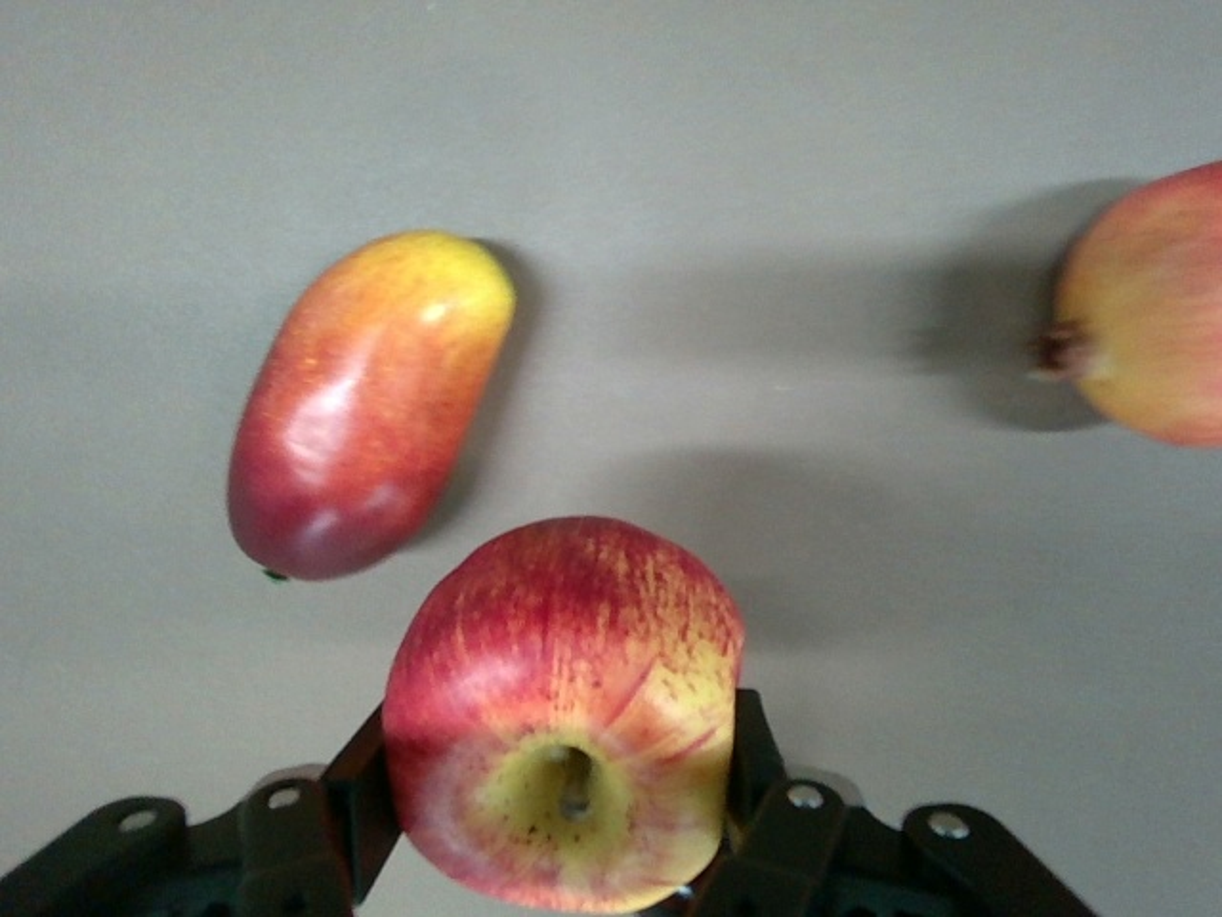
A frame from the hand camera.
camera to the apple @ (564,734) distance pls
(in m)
I'd estimate 0.125 m.
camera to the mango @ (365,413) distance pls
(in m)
I'd estimate 0.207 m.
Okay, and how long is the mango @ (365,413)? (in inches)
I'd say 4.5 in.
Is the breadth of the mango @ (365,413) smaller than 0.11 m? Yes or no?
yes
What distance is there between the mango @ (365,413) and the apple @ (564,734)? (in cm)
Looks like 12.0 cm.
